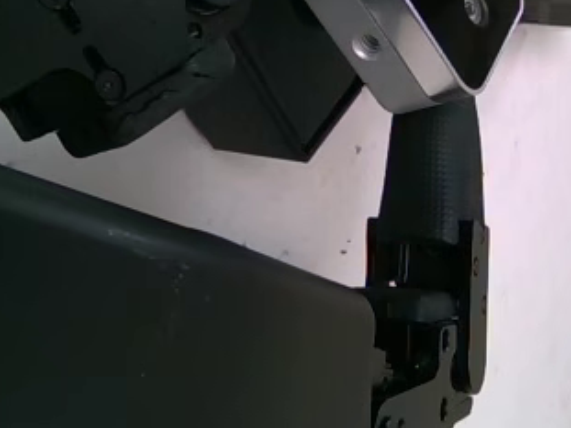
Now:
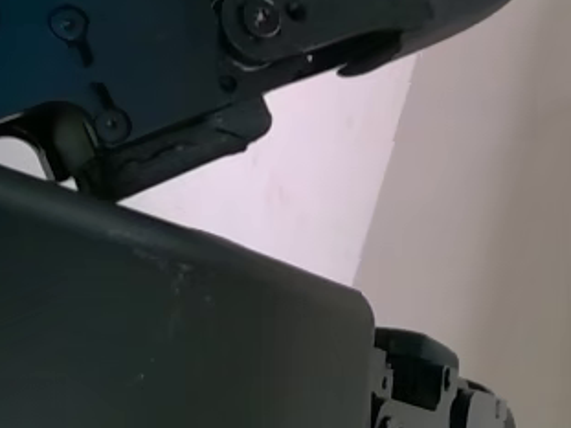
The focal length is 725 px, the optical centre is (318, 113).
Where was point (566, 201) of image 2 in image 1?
out of view
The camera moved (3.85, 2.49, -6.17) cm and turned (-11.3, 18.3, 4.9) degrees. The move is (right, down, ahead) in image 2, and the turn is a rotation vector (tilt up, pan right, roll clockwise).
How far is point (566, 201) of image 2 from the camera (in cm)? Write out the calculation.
Match in image 1: out of view, so can't triangulate
Depth ≈ 60.5 cm
